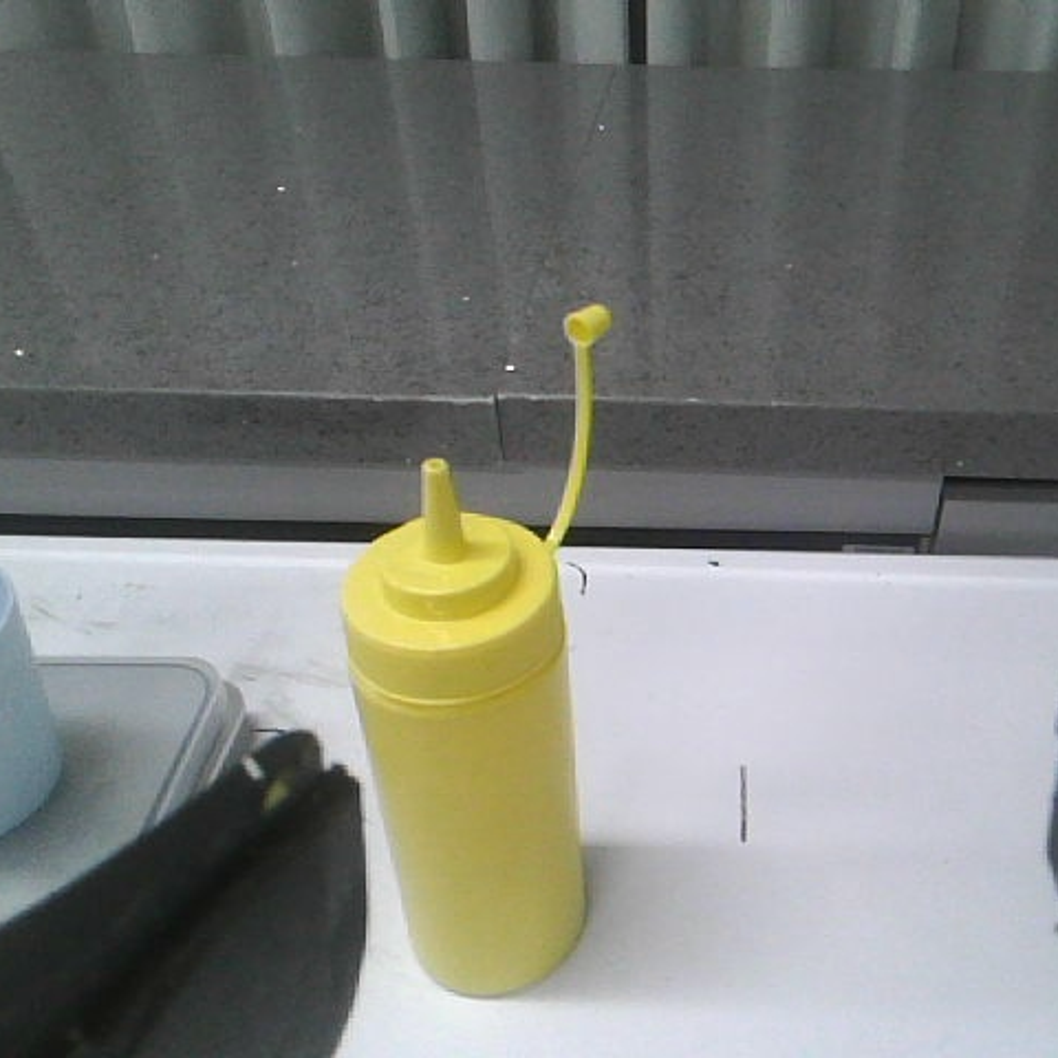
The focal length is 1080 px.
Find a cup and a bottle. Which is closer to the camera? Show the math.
Cup: pixel (18, 750), depth: about 37.9 cm
Bottle: pixel (450, 605), depth: about 28.8 cm
Comparison: 28.8 < 37.9
Closer: bottle
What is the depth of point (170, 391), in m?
0.531
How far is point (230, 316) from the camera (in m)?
0.596
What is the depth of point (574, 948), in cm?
39.1
